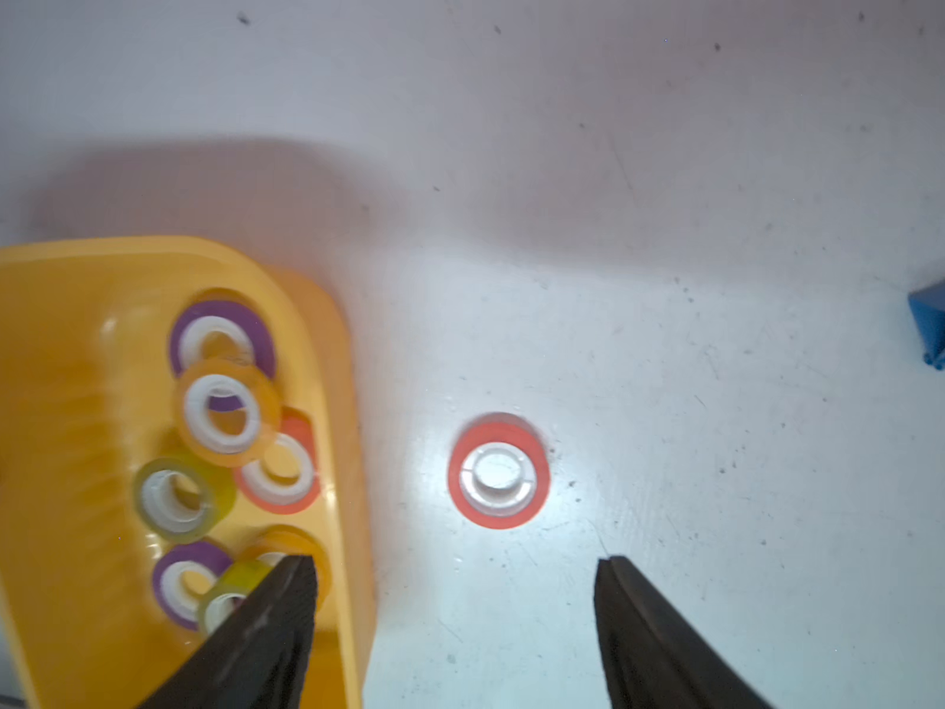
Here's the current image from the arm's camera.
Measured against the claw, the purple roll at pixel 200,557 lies left.
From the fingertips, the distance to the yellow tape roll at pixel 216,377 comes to 17 cm.
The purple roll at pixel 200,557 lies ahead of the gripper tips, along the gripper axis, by 10 cm.
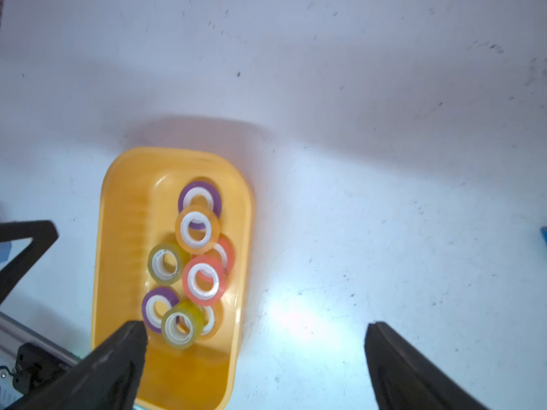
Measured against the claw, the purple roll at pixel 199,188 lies left.
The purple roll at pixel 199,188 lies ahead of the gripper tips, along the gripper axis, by 19 cm.
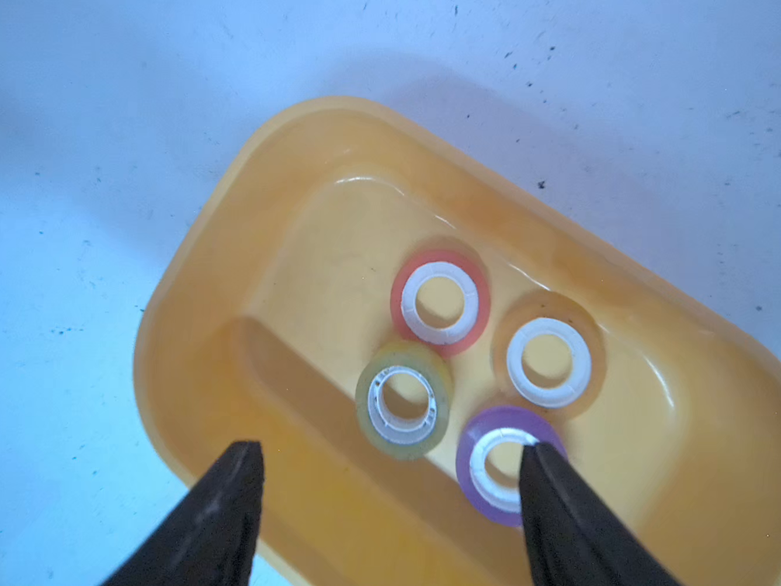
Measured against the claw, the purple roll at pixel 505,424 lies right.
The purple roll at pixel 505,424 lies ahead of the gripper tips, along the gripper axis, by 7 cm.
